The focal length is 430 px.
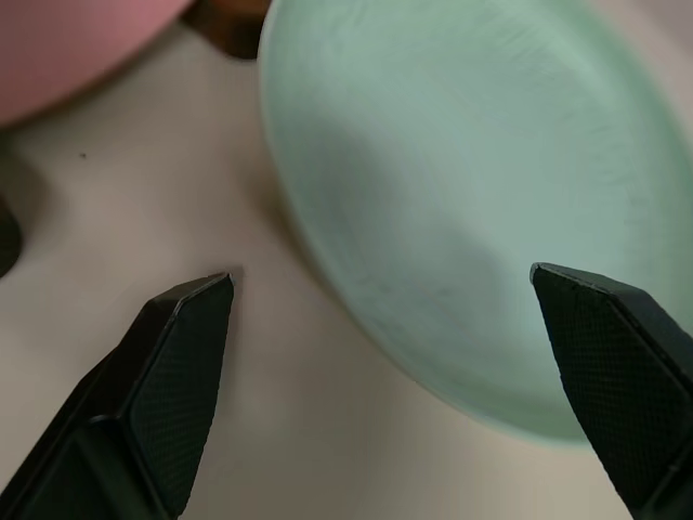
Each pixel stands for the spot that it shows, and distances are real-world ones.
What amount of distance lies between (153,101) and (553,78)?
0.164m

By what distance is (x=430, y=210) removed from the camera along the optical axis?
0.432 feet

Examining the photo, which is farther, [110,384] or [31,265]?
[31,265]

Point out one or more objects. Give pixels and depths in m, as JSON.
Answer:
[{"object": "green plate", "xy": [476, 195], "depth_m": 0.143}]

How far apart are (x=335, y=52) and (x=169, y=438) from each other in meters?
0.116

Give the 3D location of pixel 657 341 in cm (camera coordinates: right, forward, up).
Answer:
(4.8, 6.4, -1.2)

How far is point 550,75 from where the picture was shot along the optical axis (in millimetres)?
184

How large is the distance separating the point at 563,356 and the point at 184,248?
0.295 feet

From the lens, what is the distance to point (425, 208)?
0.429 ft

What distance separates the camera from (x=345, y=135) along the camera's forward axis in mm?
126

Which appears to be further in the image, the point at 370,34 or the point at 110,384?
the point at 370,34

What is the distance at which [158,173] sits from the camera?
0.109m

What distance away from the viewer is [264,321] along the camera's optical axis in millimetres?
107

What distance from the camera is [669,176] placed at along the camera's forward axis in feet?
0.605

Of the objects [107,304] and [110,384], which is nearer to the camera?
[110,384]

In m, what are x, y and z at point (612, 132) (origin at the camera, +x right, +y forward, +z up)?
(0.121, 0.188, 0.056)

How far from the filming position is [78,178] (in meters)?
0.103
